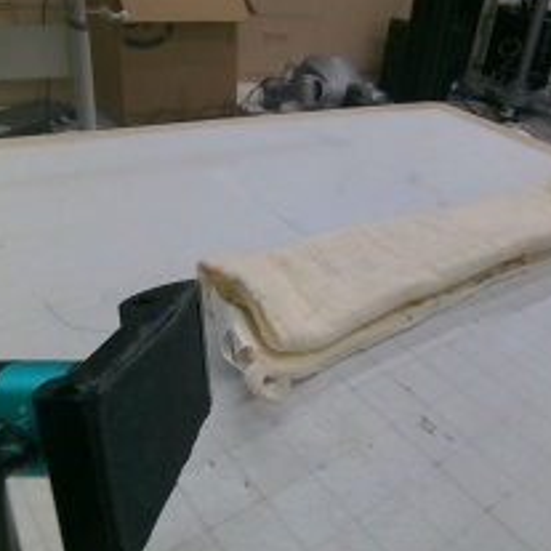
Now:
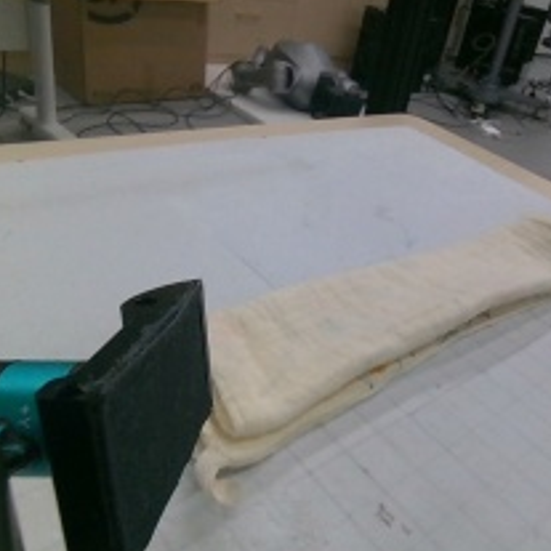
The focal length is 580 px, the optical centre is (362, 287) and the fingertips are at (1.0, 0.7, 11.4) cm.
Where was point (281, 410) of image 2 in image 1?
[324, 330]
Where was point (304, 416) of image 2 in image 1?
[346, 340]
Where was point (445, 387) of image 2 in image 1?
[483, 322]
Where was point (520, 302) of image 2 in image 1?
out of view
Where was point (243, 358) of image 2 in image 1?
[286, 289]
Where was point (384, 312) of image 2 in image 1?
[419, 253]
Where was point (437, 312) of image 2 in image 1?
[472, 251]
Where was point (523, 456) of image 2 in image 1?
out of view
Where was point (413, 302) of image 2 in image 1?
[448, 244]
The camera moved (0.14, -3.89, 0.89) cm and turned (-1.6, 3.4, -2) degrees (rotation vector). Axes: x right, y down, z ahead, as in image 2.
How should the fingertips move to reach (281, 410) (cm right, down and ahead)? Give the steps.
Match in image 1: (324, 330)
Lens distortion: small
With the camera's turn undone = (324, 330) rotated by (1.6, -3.4, 2) degrees = (288, 312)
Shift in y = 312 - 410 = -98 px
Pixels from centre = 312 - 287 = 25 px
Depth = (focal length * move down - pixels from centre * move ahead) / shift = (580 * (-3.89) - 25 * 0.89) / (-98) = (-2256.2 - 22.25) / (-98) = -2278.45 / (-98) = 23.2 cm
Right of the camera = (x - centre x) * depth / focal length = (281 - 362) * 23.2 / 580 = -3.2 cm
Down from the camera = (y - centre y) * depth / focal length = (410 - 287) * 23.2 / 580 = 4.9 cm
From the fingertips = (right, down, depth) - fingertips = (-3.2, 4.9, 23.2) - (1.0, 0.7, 11.4) = (-4.2, 4.2, 11.8) cm
Between the fingers? no
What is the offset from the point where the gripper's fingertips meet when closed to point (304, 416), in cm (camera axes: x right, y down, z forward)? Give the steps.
Match in image 1: (346, 340)
Lens distortion: small
With the camera's turn undone = (346, 340) rotated by (1.6, -3.4, 2) degrees = (310, 323)
Shift in y = 323 - 416 = -93 px
Pixels from centre = 323 - 287 = 36 px
Depth = (focal length * move down - pixels from centre * move ahead) / shift = (580 * (-3.89) - 36 * 0.89) / (-93) = (-2256.2 - 32.04) / (-93) = -2288.24 / (-93) = 24.6 cm
Right of the camera = (x - centre x) * depth / focal length = (304 - 362) * 24.6 / 580 = -2.5 cm
Down from the camera = (y - centre y) * depth / focal length = (416 - 287) * 24.6 / 580 = 5.5 cm
From the fingertips = (right, down, depth) - fingertips = (-2.5, 5.5, 24.6) - (1.0, 0.7, 11.4) = (-3.5, 4.8, 13.2) cm
Between the fingers? no
